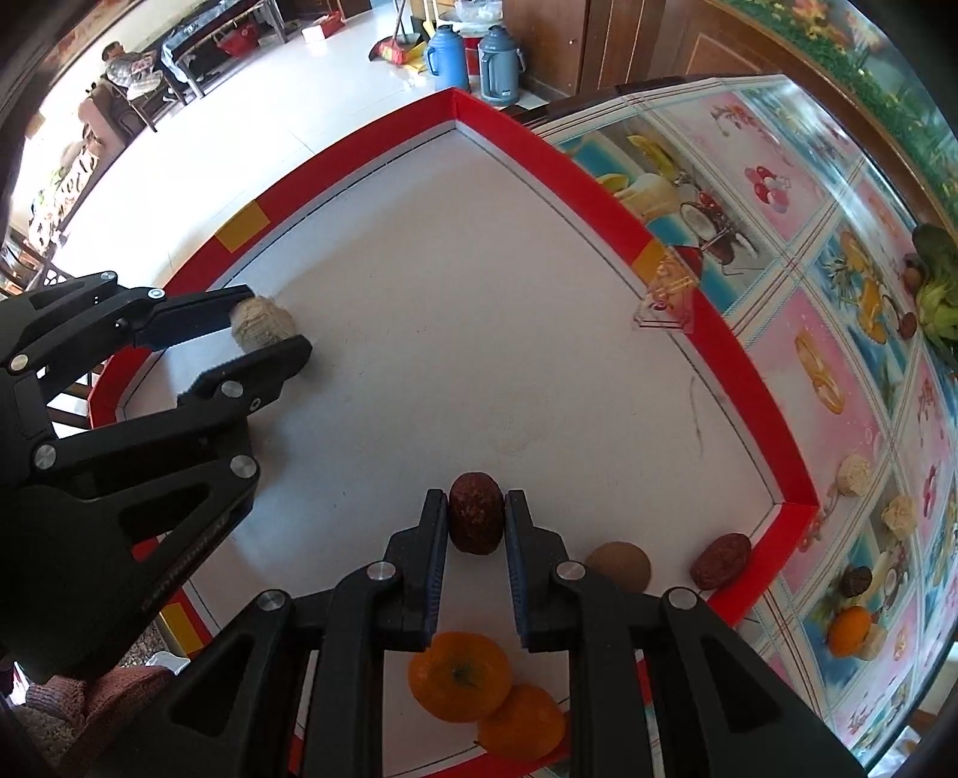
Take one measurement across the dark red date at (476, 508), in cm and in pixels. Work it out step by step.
Real size ≈ 2.7 cm
Edge pixels: (476, 471), (476, 555)
Size in pixels = 555 - 471 = 84 px
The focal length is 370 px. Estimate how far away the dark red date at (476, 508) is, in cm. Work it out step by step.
Depth = focal length * real size / size in pixels = 370 * 2.7 / 84 = 11.9 cm
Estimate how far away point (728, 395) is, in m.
0.129
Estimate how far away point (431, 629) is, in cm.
6.6
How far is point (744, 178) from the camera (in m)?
0.161
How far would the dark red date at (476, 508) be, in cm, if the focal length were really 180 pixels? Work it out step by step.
Depth = focal length * real size / size in pixels = 180 * 2.7 / 84 = 5.8 cm
